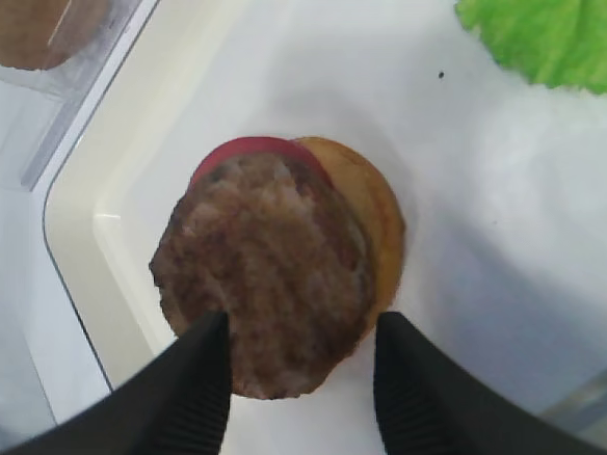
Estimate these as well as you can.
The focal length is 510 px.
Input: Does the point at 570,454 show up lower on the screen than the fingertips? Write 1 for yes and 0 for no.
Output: 1
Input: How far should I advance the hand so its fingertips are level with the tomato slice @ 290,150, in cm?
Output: 8.3 centimetres
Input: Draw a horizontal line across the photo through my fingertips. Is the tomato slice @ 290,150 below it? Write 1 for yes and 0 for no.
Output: 0
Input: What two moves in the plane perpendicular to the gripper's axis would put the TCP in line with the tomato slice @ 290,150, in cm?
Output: left 0.5 centimetres / up 2.8 centimetres
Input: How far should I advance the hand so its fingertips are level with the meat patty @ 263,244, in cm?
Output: 5.4 centimetres
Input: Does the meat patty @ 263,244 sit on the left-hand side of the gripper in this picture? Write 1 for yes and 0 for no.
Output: 1
